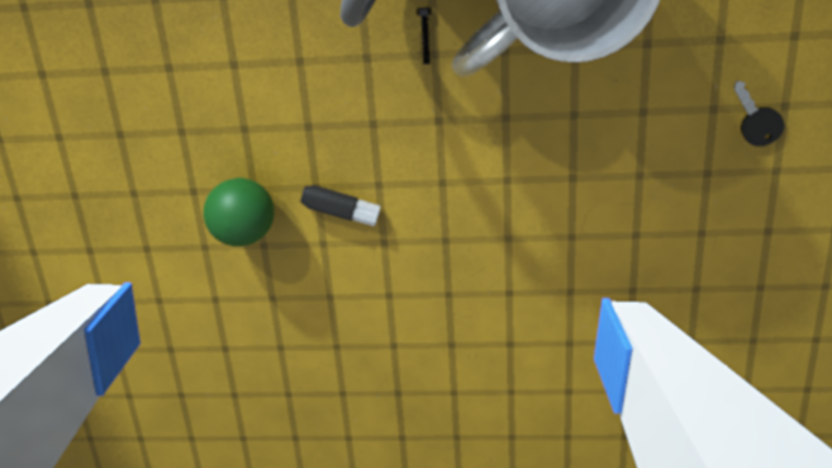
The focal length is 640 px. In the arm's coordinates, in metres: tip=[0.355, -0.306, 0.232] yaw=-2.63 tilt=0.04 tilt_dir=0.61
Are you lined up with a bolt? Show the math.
Bolt: pixel (425, 32)
Going straight down, the gripper lands at: (435, 49)
Error right in the picture ≈ -0.005 m
Error up in the picture ≈ 0.011 m
Picture right, in the arm's axes = (cos(yaw), sin(yaw)) = (cos(-2.63), sin(-2.63)) = (-0.872, -0.490)
Picture up, in the arm's axes = (-sin(yaw), cos(yaw)) = (0.490, -0.872)
Move = error right × picture right + error up × picture up = -0.005 × (-0.872, -0.490) + 0.011 × (0.490, -0.872) = (0.010, -0.007) m
Goal = tip + move = (0.355, -0.306) + (0.010, -0.007) = (0.365, -0.313) m
Distance to move = √(0.010² + (-0.007)²) = 0.012 m
Lined up (within 0.02 m)? 0.012 < 0.02, so yes
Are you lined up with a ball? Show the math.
Ball: pixel (238, 212)
Going straight down, the gripper lands at: (435, 49)
Error right in the picture ≈ -0.111 m
Error up in the picture ≈ -0.094 m
Picture right, in the arm's axes = (cos(yaw), sin(yaw)) = (cos(-2.63), sin(-2.63)) = (-0.872, -0.490)
Picture up, in the arm's axes = (-sin(yaw), cos(yaw)) = (0.490, -0.872)
Move = error right × picture right + error up × picture up = -0.111 × (-0.872, -0.490) + (-0.094) × (0.490, -0.872) = (0.051, 0.136) m
Goal = tip + move = (0.355, -0.306) + (0.051, 0.136) = (0.406, -0.170) m
Distance to move = √(0.051² + 0.136²) = 0.145 m
Lined up (within 0.02 m)? 0.145 ≥ 0.02, so no
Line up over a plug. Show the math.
Plug: pixel (339, 205)
Going straight down, the gripper lands at: (435, 49)
Error right in the picture ≈ -0.056 m
Error up in the picture ≈ -0.097 m
Picture right, in the arm's axes = (cos(yaw), sin(yaw)) = (cos(-2.63), sin(-2.63)) = (-0.872, -0.490)
Picture up, in the arm's axes = (-sin(yaw), cos(yaw)) = (0.490, -0.872)
Move = error right × picture right + error up × picture up = -0.056 × (-0.872, -0.490) + (-0.097) × (0.490, -0.872) = (0.001, 0.112) m
Goal = tip + move = (0.355, -0.306) + (0.001, 0.112) = (0.356, -0.194) m
Distance to move = √(0.001² + 0.112²) = 0.112 m
Lined up before the move (within 0.02 m)? 0.112 ≥ 0.02, so no
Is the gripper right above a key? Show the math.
Key: pixel (759, 121)
Going straight down, the gripper lands at: (435, 49)
Error right in the picture ≈ 0.192 m
Error up in the picture ≈ -0.033 m
Picture right, in the arm's axes = (cos(yaw), sin(yaw)) = (cos(-2.63), sin(-2.63)) = (-0.872, -0.490)
Picture up, in the arm's axes = (-sin(yaw), cos(yaw)) = (0.490, -0.872)
Move = error right × picture right + error up × picture up = 0.192 × (-0.872, -0.490) + (-0.033) × (0.490, -0.872) = (-0.184, -0.065) m
Goal = tip + move = (0.355, -0.306) + (-0.184, -0.065) = (0.171, -0.371) m
Distance to move = √((-0.184)² + (-0.065)²) = 0.195 m
Lined up (within 0.02 m)? 0.195 ≥ 0.02, so no
